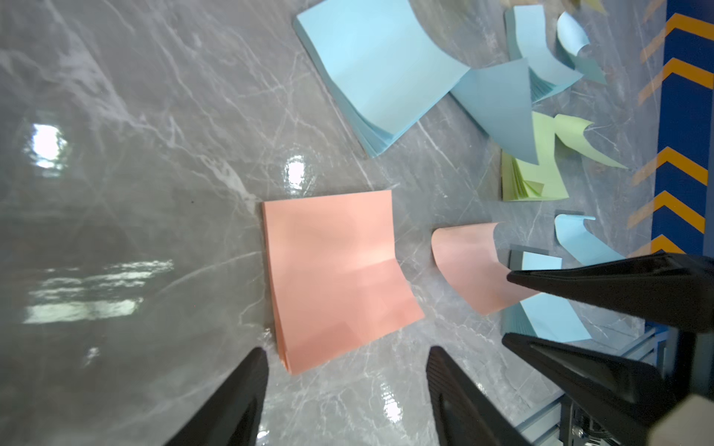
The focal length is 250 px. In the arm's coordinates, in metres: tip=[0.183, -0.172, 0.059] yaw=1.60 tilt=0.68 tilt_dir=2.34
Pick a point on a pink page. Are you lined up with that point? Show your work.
Pink page: at (343, 298)
Going straight down, the gripper lands at: (317, 328)
Offset right in the image ≈ 0.018 m
Offset up in the image ≈ 0.009 m
Image right, in the arm's axes = (cos(yaw), sin(yaw)) = (cos(1.60), sin(1.60)) = (-0.029, 1.000)
Image up, in the arm's axes = (-sin(yaw), cos(yaw)) = (-1.000, -0.029)
Move = offset right × image right + offset up × image up = 0.018 × (-0.029, 1.000) + 0.009 × (-1.000, -0.029) = (-0.010, 0.018) m
Goal = tip + move = (0.183, -0.172) + (-0.010, 0.018) = (0.173, -0.154) m
Distance to move = √((-0.010)² + 0.018²) = 0.021 m
Lined up (within 0.02 m)? 0.021 ≥ 0.02, so no
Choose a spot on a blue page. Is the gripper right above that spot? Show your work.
Blue page: at (581, 243)
Going straight down, the gripper lands at: (317, 328)
Offset right in the image ≈ 0.329 m
Offset up in the image ≈ 0.015 m
Image right, in the arm's axes = (cos(yaw), sin(yaw)) = (cos(1.60), sin(1.60)) = (-0.029, 1.000)
Image up, in the arm's axes = (-sin(yaw), cos(yaw)) = (-1.000, -0.029)
Move = offset right × image right + offset up × image up = 0.329 × (-0.029, 1.000) + 0.015 × (-1.000, -0.029) = (-0.025, 0.329) m
Goal = tip + move = (0.183, -0.172) + (-0.025, 0.329) = (0.158, 0.157) m
Distance to move = √((-0.025)² + 0.329²) = 0.330 m
Lined up (within 0.02 m)? 0.330 ≥ 0.02, so no
